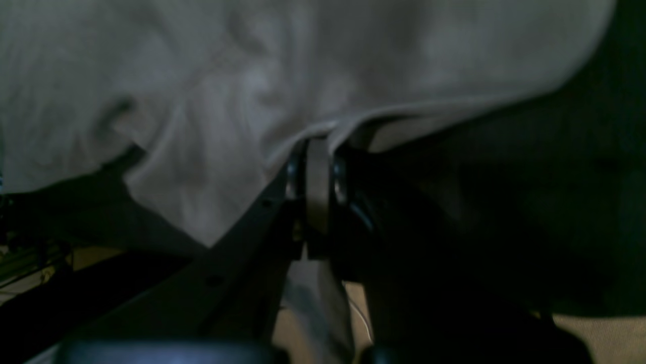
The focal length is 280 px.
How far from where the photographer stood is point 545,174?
112mm

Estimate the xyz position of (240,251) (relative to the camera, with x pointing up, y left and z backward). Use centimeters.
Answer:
(-1.7, 2.0, -6.7)

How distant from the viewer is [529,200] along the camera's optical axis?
11.6cm

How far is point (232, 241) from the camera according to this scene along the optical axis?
70 millimetres

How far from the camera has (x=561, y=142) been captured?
107 millimetres

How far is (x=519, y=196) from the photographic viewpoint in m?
0.117

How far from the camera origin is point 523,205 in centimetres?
11.7

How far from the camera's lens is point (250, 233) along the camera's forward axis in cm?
7.3

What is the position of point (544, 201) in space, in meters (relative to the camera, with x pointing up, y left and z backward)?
(-0.008, -0.092, -0.114)

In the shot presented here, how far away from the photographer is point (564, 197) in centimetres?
11.1

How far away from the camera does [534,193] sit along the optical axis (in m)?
0.115

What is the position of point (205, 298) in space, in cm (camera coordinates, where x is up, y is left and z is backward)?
(-2.3, 2.3, -5.4)
